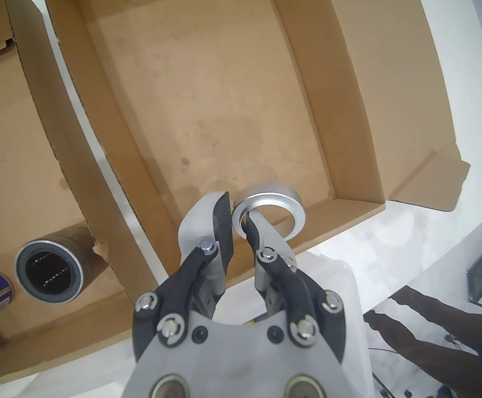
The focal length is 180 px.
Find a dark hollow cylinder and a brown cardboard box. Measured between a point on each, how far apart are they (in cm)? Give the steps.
Dark hollow cylinder: at (72, 241), depth ≈ 12.8 cm
Brown cardboard box: at (234, 112), depth ≈ 19.7 cm
Offset in the image plane ≈ 17.6 cm
Depth offset = 19.7 - 12.8 = 6.9 cm
Straight-line distance = √(offset in the image plane² + depth offset²) = √(17.6² + 6.9²) = 18.9 cm
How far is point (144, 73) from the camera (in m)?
0.174
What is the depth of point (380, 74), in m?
0.168
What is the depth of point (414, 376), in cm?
139.6
